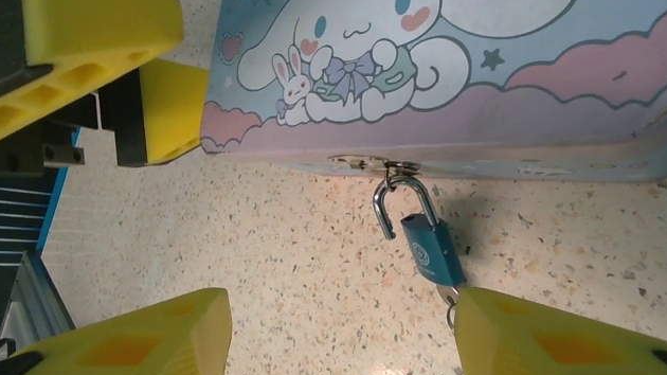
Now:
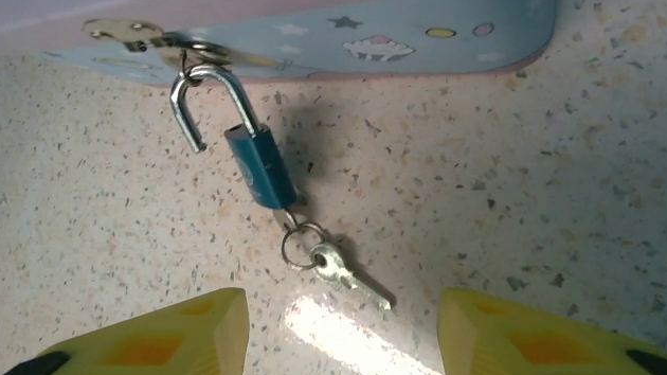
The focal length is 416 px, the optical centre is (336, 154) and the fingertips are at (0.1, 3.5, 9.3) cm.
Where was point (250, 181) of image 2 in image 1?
[425, 262]
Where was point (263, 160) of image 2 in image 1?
[441, 247]
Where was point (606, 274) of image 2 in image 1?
out of view
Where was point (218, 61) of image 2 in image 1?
[409, 173]
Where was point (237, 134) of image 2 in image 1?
[414, 223]
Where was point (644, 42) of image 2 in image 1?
out of view
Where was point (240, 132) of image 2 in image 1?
[418, 223]
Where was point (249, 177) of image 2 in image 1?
[425, 259]
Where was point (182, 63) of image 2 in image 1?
[386, 175]
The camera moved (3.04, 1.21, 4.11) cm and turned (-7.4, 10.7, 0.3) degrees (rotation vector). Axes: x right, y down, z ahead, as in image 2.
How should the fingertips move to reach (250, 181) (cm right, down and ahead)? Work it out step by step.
In image 1: (425, 262)
Lens distortion: small
Corrected for the turn = (425, 262) rotated by (7.4, -10.7, -0.3) degrees = (345, 204)
Disparity in x = 345 - 250 = 95 px
Pixels from centre = 345 - 336 = 9 px
Depth = (focal length · move right - pixels from centre · move ahead) / disparity = (416 · 3.04 - 9 · 4.11) / 95 = (1264.64 - 36.99) / 95 = 1227.65 / 95 = 12.9 cm
Right of the camera = (x - centre x) · depth / focal length = (250 - 336) · 12.9 / 416 = -2.7 cm
Down from the camera = (y - centre y) · depth / focal length = (181 - 154) · 12.9 / 416 = 0.8 cm
Offset = (right, down, depth) - fingertips = (-2.7, 0.8, 12.9) - (0.1, 3.5, 9.3) = (-2.8, -2.7, 3.6) cm
If I closed now, would that point be between the fingertips? no
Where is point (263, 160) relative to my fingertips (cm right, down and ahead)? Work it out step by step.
In image 1: (441, 247)
Lens distortion: small
Corrected for the turn = (441, 247) rotated by (7.4, -10.7, -0.3) degrees = (360, 190)
Disparity in x = 360 - 263 = 97 px
Pixels from centre = 360 - 336 = 24 px
Depth = (focal length · move right - pixels from centre · move ahead) / disparity = (416 · 3.04 - 24 · 4.11) / 97 = (1264.64 - 98.64) / 97 = 1166 / 97 = 12.0 cm
Right of the camera = (x - centre x) · depth / focal length = (263 - 336) · 12.0 / 416 = -2.1 cm
Down from the camera = (y - centre y) · depth / focal length = (160 - 154) · 12.0 / 416 = 0.2 cm
Offset = (right, down, depth) - fingertips = (-2.1, 0.2, 12.0) - (0.1, 3.5, 9.3) = (-2.2, -3.3, 2.7) cm
If I closed now, would that point be between the fingertips? no
